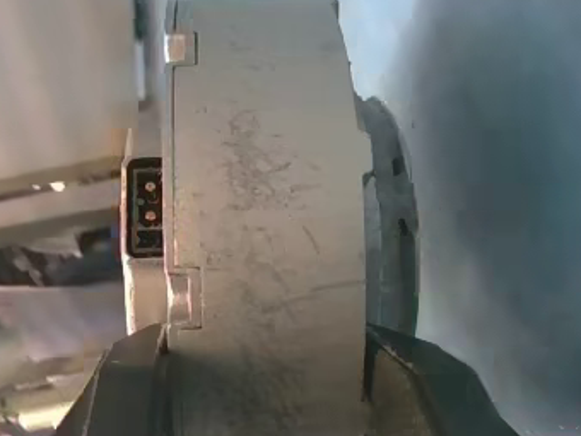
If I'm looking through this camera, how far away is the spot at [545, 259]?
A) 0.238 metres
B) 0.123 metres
B
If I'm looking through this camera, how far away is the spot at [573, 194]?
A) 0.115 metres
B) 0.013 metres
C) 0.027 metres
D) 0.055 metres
A
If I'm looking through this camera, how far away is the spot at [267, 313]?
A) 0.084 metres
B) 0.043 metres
A
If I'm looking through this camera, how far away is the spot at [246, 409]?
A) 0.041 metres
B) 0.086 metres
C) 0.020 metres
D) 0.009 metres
B
